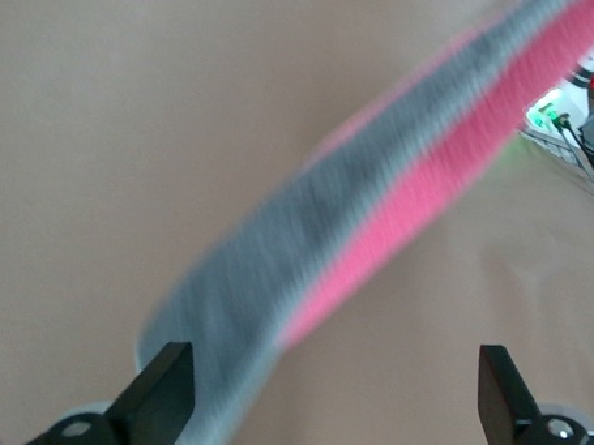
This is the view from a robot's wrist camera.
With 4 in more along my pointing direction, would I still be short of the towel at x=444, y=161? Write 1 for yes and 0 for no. 0
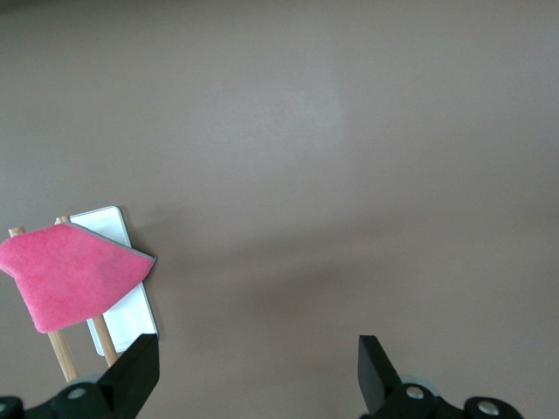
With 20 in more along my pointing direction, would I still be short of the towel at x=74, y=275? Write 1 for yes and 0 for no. 0
